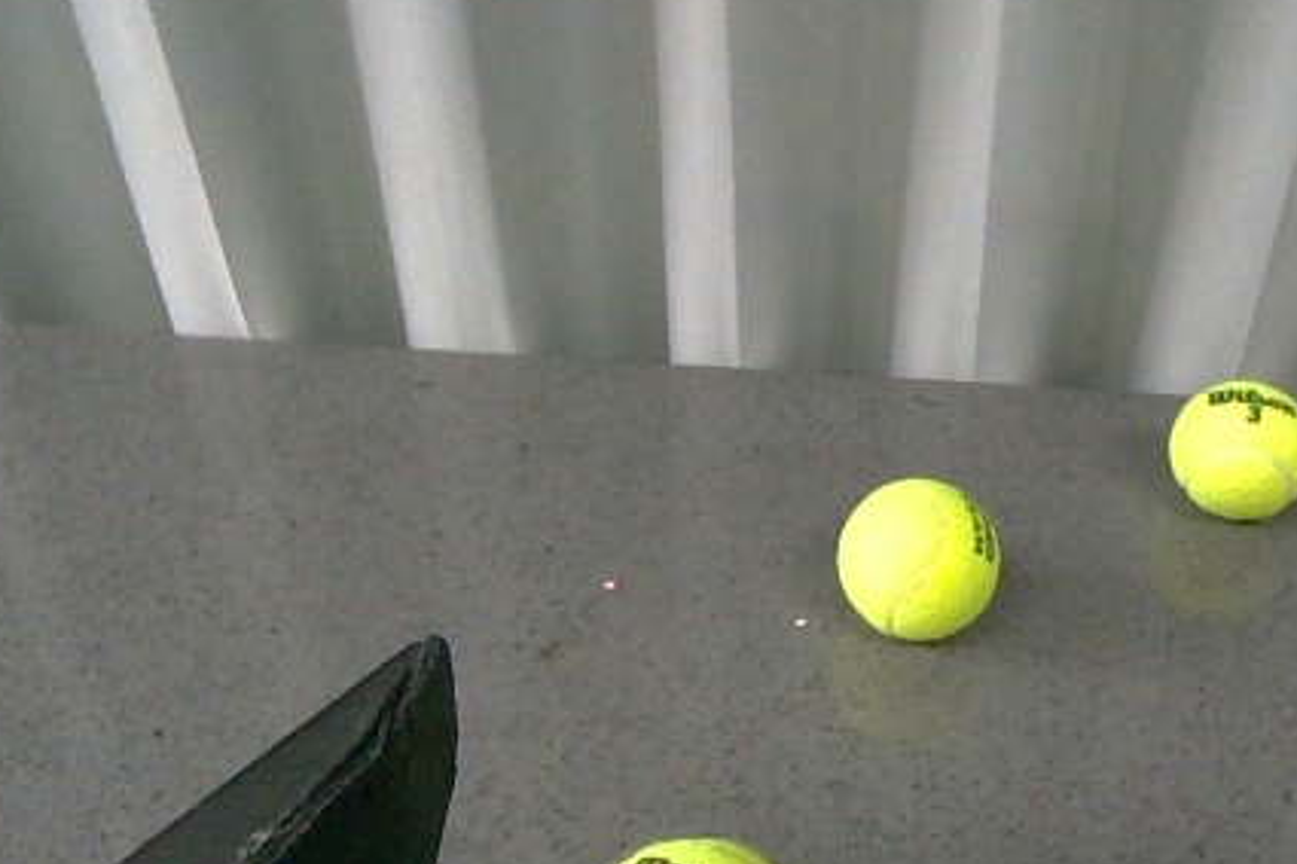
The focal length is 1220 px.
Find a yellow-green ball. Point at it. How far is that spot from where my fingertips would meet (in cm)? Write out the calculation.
Where the fingertips would meet: at (938, 692), depth ≈ 10.2 cm
Yellow-green ball: at (1243, 435), depth ≈ 57.4 cm
Forward = object depth − fingertip depth = 57.4 − 10.2 = 47.2 cm
Right of the fingertips ≈ 18.5 cm
Down from the fingertips ≈ -2.2 cm
Total distance = √(forward² + right² + down²) = √(47.2² + 18.5² + (-2.2)²) = 50.7 cm
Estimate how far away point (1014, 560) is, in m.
0.57
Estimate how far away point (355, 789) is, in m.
0.08
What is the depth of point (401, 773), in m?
0.09
